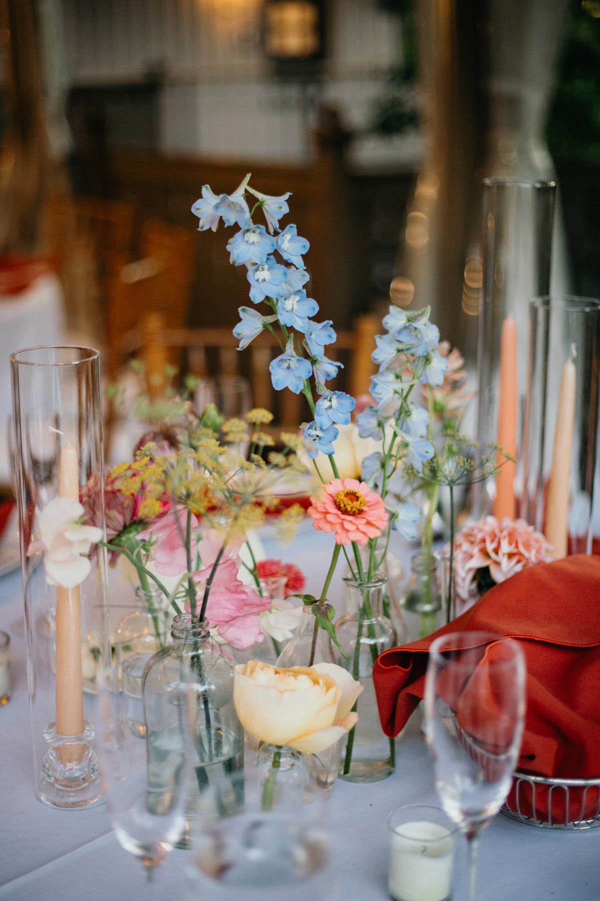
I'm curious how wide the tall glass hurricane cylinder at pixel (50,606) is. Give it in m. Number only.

0.057

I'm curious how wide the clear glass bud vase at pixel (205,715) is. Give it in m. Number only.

0.057

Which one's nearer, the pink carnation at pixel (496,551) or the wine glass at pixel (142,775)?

wine glass

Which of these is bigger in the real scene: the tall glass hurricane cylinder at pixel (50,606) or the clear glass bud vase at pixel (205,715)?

tall glass hurricane cylinder

